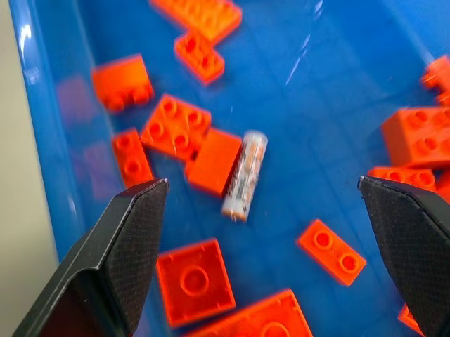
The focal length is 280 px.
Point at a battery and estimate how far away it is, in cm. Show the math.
Position in the image: (244, 179)
Edges: (232, 220), (256, 131)
Size in pixels = sqrt((256 - 232)^2 + (220 - 131)^2) = 92 px
Physical size ≈ 5.3 cm
Depth = focal length * physical size / size in pixels = 280 * 5.3 / 92 = 16.1 cm
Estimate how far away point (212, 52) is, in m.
0.183
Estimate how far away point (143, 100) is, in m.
0.166
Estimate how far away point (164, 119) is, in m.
0.157
